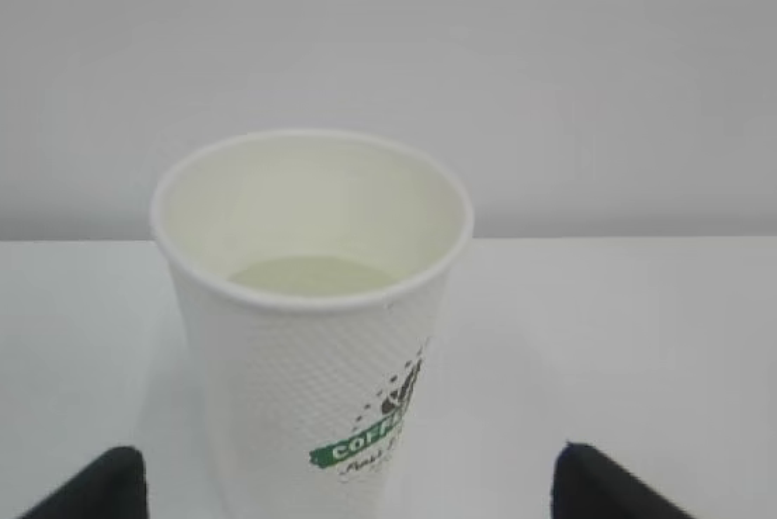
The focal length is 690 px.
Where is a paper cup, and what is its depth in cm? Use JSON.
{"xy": [311, 366], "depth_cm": 15.8}
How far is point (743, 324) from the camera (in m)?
0.33
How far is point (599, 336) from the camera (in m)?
0.32
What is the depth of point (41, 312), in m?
0.31
